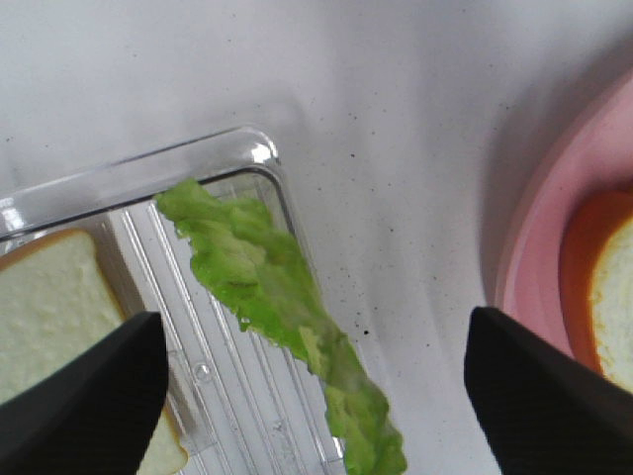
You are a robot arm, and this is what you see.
The gripper's remaining advance to be level with the bread slice at column 60, row 307 is two inches.
The pink plate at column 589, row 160 lies ahead of the gripper tips, along the gripper axis, by three inches.
You point straight at the pink plate after moving four inches right and one inch up.
The side of the gripper that the bread slice at column 60, row 307 is on is the left.
